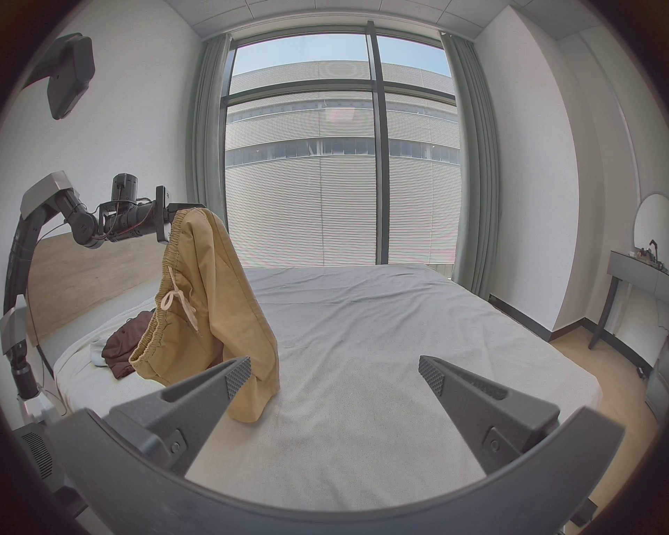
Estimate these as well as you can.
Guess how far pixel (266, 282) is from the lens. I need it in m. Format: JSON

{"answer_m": 1.108}

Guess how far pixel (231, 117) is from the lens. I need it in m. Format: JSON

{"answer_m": 1.274}

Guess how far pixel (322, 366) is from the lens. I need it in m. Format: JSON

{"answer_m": 0.451}

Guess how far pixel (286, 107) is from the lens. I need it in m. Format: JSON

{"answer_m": 1.271}

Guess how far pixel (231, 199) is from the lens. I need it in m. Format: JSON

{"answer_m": 1.468}

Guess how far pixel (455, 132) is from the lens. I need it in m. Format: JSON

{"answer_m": 1.224}

